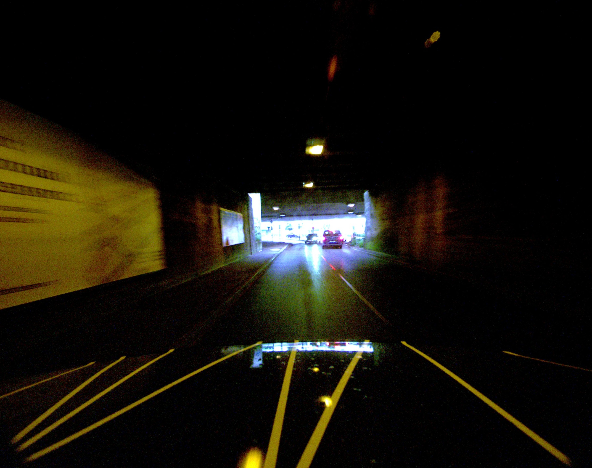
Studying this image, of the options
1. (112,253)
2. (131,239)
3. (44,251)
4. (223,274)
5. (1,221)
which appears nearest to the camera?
(1,221)

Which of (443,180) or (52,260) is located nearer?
(52,260)

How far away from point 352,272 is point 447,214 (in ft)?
13.0

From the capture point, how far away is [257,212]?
1914 centimetres

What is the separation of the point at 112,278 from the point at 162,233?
183 cm

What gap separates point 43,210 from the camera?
2.90m

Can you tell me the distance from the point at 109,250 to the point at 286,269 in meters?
6.87

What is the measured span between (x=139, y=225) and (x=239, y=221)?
7.73m

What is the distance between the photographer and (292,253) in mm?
17433

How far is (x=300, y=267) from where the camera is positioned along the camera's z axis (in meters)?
10.6

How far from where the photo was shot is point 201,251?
7.47 metres

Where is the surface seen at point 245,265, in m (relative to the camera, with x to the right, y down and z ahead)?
(-2.56, 1.47, 10.35)

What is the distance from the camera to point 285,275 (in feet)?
27.5

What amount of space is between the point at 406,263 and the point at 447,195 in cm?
387

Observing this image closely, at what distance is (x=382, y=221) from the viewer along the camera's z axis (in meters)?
12.9

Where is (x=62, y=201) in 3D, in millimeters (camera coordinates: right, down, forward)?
(-3563, -530, 3156)

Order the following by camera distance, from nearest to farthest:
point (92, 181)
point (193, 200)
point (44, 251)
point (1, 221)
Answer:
point (1, 221) → point (44, 251) → point (92, 181) → point (193, 200)

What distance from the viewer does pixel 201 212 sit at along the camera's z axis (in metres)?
7.75

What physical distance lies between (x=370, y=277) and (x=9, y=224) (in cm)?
822

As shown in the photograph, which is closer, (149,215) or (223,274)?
(149,215)

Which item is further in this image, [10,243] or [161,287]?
[161,287]

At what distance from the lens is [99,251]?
12.0ft

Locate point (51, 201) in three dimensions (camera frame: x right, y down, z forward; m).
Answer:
(-3.56, -0.50, 3.01)
